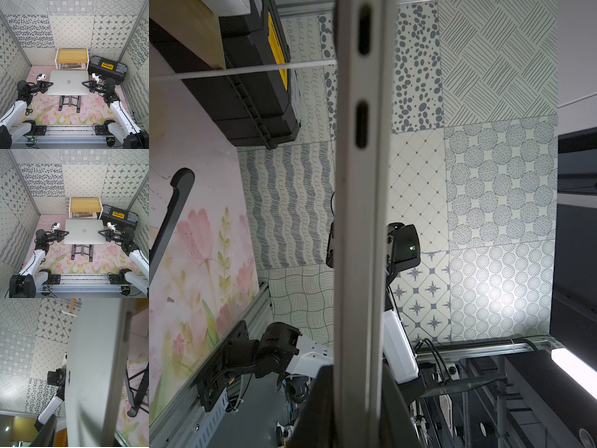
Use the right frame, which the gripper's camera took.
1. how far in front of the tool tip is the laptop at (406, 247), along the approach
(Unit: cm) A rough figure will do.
35
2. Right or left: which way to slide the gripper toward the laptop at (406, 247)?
right
